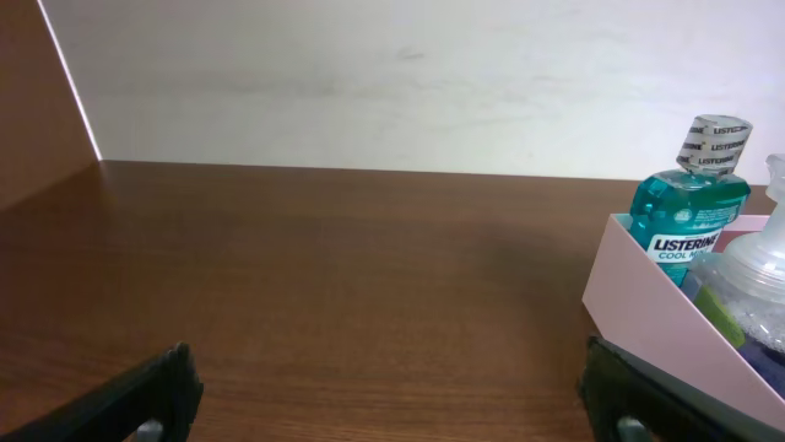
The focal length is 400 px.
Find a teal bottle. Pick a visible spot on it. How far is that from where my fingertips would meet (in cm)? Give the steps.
Where the fingertips would meet: at (389, 363), depth: about 9.5 cm
Teal bottle: at (691, 198), depth: about 26.8 cm
Forward = object depth - fingertip depth = 26.8 - 9.5 = 17.3 cm
Right of the fingertips: about 20.3 cm
Down from the fingertips: about -5.0 cm
Total distance = sqrt(forward^2 + right^2 + down^2) = sqrt(17.3^2 + 20.3^2 + (-5.0)^2) = 27.1 cm
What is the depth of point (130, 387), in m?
0.072
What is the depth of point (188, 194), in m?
0.552
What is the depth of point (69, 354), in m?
0.310
